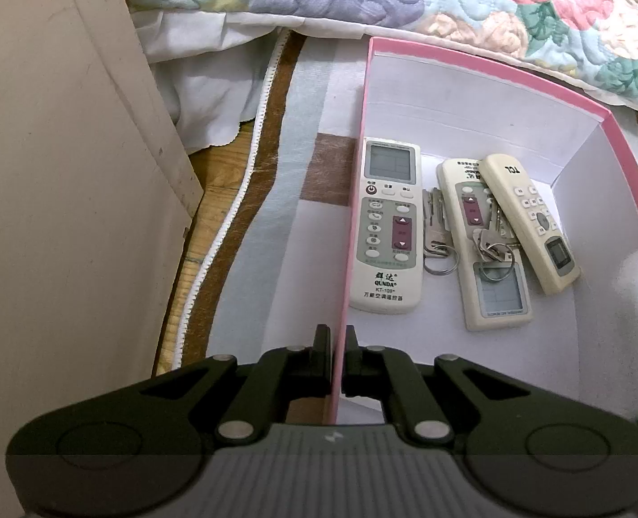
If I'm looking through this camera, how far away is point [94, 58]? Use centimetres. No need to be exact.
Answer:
About 11 centimeters from the camera.
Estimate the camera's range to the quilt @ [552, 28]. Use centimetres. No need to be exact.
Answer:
Estimated at 19 centimeters.
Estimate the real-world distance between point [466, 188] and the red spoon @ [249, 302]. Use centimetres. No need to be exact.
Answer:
I can't find the red spoon in this picture.
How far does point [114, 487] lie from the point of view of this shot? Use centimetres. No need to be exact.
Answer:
The camera is 4 centimeters from point [114, 487].
